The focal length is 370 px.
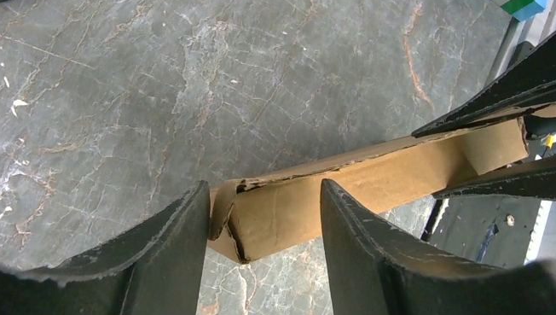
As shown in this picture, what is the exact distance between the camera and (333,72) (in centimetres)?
35.2

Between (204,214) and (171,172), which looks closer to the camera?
(204,214)

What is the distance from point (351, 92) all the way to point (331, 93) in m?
0.023

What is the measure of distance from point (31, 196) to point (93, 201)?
0.124 ft

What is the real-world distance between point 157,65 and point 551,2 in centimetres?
55.7

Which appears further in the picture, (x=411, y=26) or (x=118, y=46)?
(x=411, y=26)

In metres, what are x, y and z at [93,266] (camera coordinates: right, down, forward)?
(-0.034, 0.020, 0.067)

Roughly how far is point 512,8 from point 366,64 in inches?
10.03

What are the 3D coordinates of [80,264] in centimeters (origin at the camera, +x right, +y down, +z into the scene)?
(-3.8, 2.0, 7.0)

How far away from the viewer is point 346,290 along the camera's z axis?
102 mm

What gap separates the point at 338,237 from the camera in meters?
0.111

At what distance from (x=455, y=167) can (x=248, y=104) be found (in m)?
0.170

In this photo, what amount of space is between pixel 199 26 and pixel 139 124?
10.1cm

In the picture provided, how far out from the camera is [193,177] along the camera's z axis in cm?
28.3

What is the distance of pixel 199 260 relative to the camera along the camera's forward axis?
4.98 inches

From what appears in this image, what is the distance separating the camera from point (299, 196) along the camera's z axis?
0.166m

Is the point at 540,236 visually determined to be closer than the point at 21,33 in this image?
No

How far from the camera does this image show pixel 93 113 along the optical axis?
0.264m

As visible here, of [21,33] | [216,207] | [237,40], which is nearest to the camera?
[216,207]

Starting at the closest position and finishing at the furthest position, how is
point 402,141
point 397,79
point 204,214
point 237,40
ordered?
point 204,214, point 402,141, point 237,40, point 397,79

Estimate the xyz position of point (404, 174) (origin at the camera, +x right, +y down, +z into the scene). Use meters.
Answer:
(0.066, 0.009, 0.194)

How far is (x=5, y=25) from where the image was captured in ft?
0.830

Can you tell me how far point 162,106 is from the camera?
0.284 m
